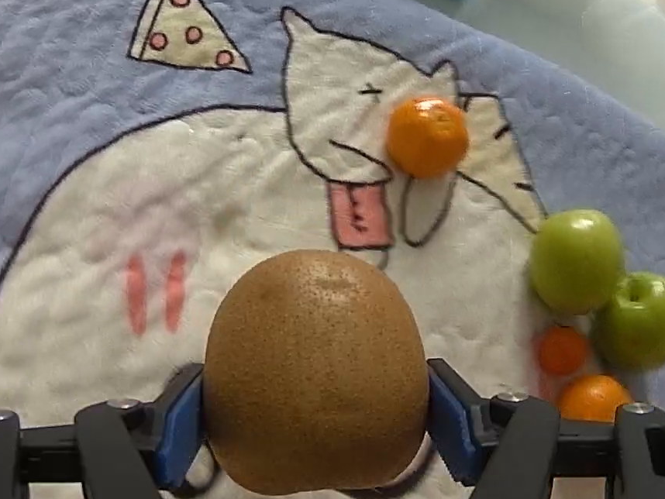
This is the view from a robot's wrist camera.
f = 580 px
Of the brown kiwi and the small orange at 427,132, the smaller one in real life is the small orange.
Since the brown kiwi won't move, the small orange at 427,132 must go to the left in the image to meet it.
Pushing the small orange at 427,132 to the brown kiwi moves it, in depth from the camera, closer
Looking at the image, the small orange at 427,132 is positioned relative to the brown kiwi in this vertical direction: up.
